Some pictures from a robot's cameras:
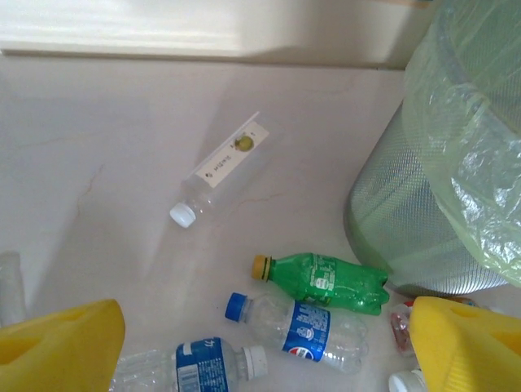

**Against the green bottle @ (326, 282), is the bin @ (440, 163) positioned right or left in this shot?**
right

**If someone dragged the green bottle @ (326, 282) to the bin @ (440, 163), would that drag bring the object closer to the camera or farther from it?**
closer

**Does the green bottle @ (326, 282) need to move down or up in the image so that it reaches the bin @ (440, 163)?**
up

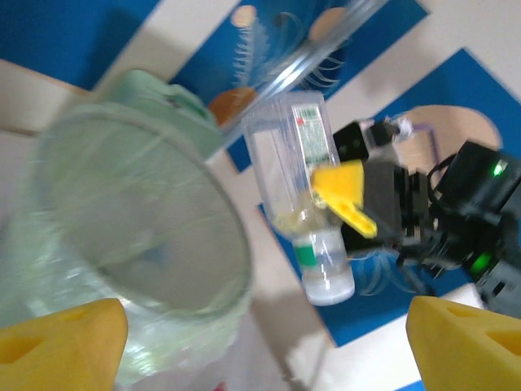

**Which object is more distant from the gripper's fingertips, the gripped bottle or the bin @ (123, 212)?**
bin

